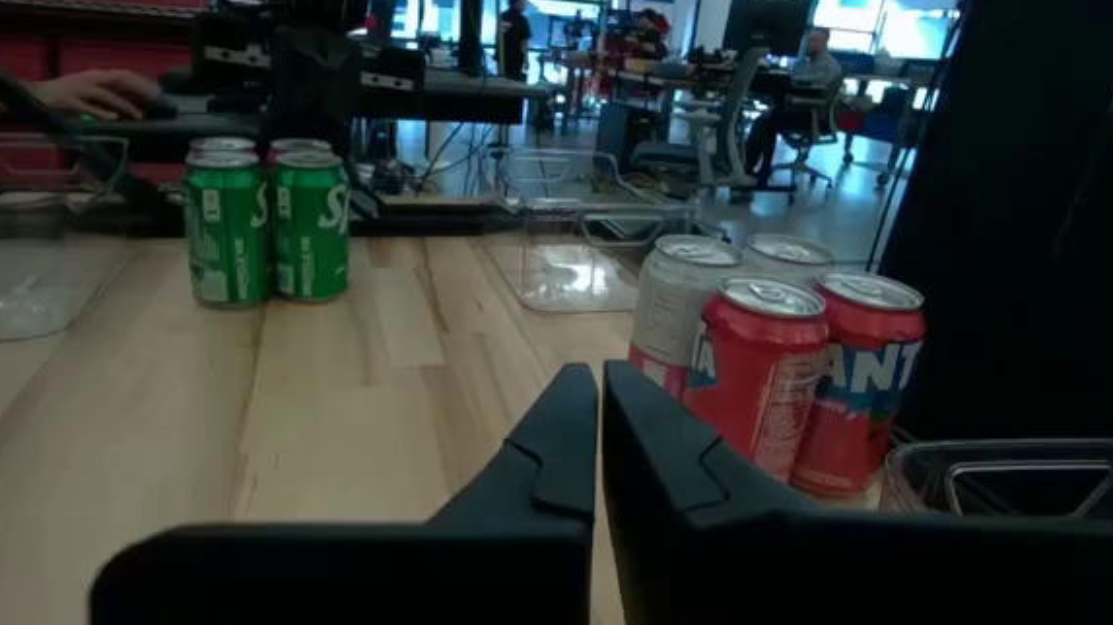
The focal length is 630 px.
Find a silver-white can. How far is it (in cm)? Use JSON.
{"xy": [789, 257], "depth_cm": 39.7}
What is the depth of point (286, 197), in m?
0.51
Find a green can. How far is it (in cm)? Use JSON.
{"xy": [224, 187], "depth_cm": 48.8}
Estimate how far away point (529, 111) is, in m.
1.17
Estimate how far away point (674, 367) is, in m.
0.38
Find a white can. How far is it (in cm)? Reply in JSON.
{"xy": [690, 263], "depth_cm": 37.2}
